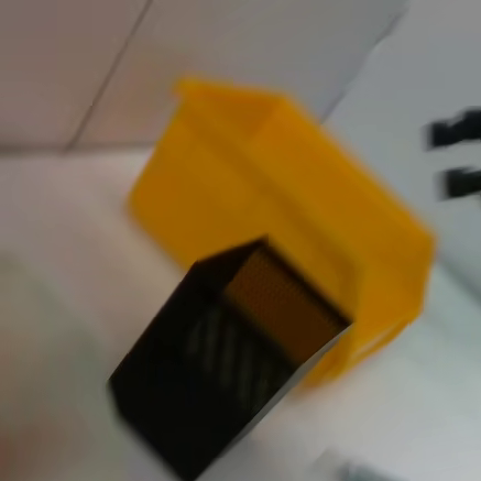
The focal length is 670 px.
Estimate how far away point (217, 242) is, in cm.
47.3
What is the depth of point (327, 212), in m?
0.564
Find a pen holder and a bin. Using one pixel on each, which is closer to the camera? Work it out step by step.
Pen holder: at (219, 352), depth ≈ 32.6 cm
Bin: at (285, 187), depth ≈ 43.3 cm
Comparison: 32.6 < 43.3
Closer to the camera: pen holder
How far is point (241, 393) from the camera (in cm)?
32.6
